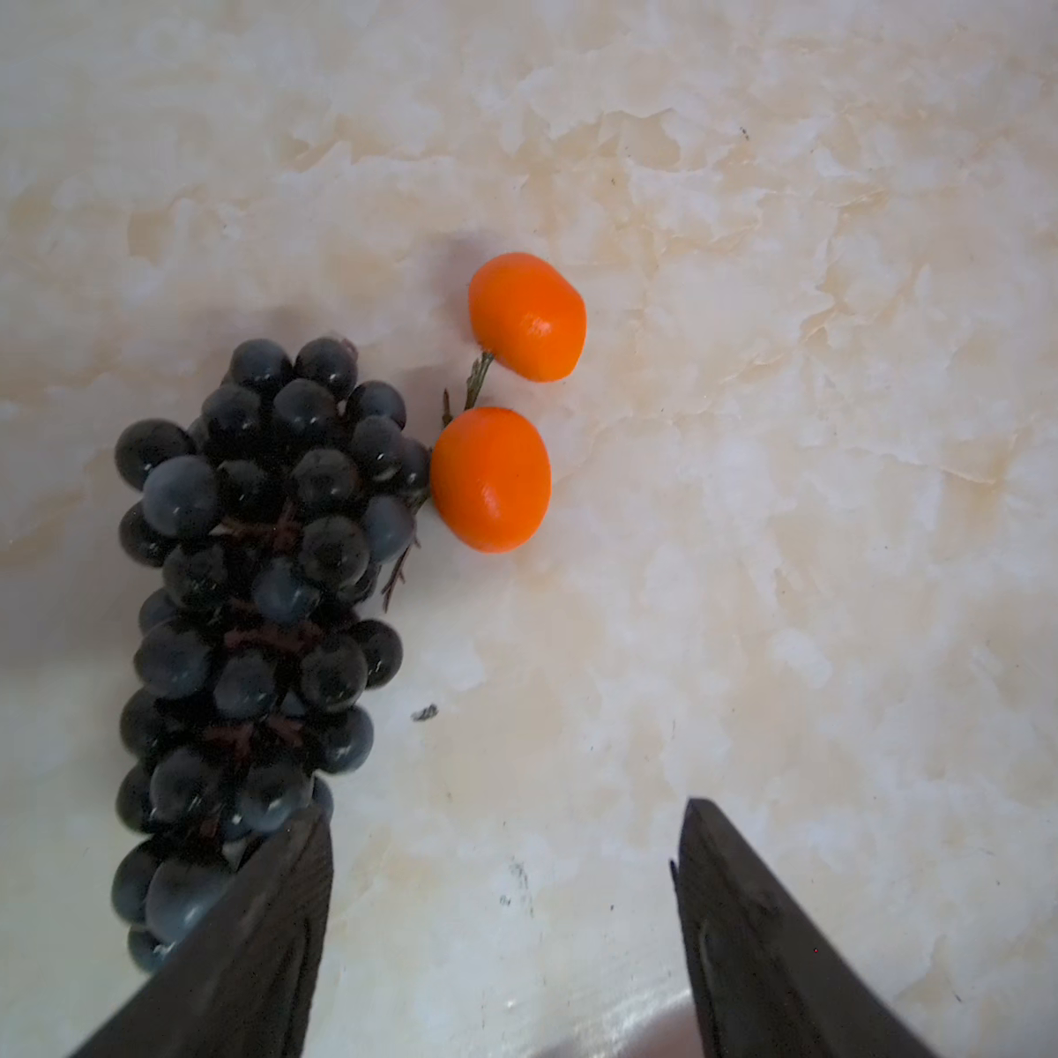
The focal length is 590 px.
The small orange @ [526, 306] less wide than 90 mm? True or false? Answer: true
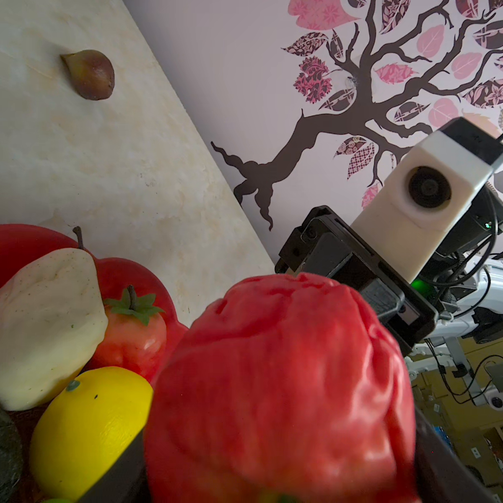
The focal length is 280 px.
The brown pear less wide than 80 mm? True or false? Answer: true
